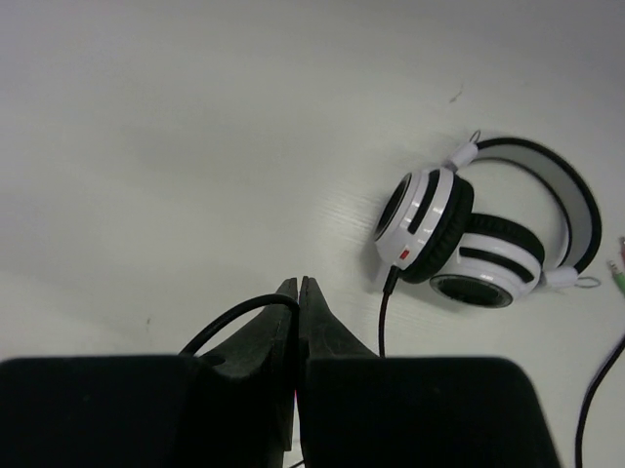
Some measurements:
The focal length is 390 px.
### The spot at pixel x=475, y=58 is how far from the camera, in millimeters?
Approx. 416 mm.

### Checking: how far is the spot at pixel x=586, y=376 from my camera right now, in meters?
Approx. 0.367 m.

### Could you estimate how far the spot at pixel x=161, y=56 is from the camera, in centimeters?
Approx. 40.1 cm.

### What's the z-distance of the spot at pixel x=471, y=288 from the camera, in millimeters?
Approx. 310 mm.

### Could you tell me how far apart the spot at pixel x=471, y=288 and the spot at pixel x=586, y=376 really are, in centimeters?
Approx. 17.4 cm.

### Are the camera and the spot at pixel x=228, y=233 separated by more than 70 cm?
No.

